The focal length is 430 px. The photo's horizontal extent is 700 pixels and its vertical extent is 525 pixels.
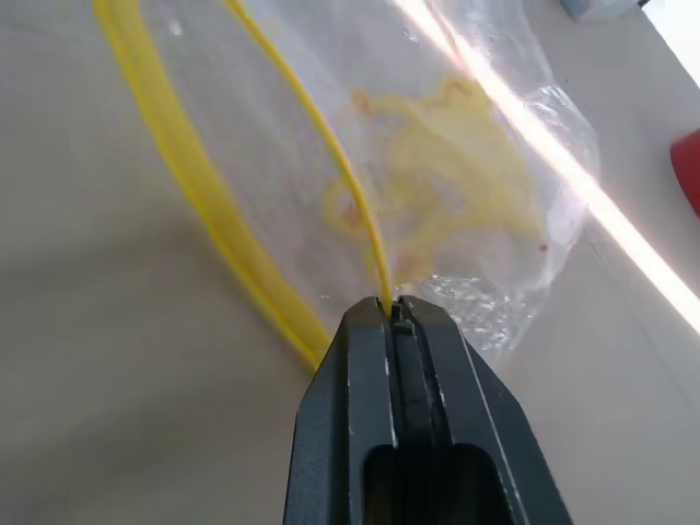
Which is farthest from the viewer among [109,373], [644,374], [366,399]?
[644,374]

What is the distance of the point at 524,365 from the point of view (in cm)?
14.3

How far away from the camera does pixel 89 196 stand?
102 millimetres

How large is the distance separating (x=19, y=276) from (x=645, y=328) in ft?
0.83

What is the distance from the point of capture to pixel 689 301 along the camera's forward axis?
25.1cm

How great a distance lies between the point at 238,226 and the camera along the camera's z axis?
11.5 cm

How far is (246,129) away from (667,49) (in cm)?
54.6

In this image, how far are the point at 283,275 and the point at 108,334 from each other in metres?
0.04

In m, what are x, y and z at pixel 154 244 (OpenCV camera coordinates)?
(-0.046, -0.004, 0.105)

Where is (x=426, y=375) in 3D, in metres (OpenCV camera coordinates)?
(0.013, 0.018, 0.068)

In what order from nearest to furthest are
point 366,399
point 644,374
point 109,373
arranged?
point 366,399 < point 109,373 < point 644,374

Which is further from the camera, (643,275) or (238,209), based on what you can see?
(643,275)

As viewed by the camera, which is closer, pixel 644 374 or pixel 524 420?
pixel 524 420

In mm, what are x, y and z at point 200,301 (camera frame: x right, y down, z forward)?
(-34, 10, 104)

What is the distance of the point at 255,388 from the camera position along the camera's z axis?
0.10 meters

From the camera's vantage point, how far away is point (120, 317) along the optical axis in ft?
0.31

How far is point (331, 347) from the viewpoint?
76 mm

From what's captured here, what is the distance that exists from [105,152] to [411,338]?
8.9 cm

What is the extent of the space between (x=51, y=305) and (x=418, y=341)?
2.97 inches

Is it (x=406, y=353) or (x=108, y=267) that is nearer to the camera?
(x=406, y=353)

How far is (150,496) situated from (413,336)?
5.9cm

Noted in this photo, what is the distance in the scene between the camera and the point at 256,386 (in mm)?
101

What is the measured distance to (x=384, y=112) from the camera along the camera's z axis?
0.516 feet
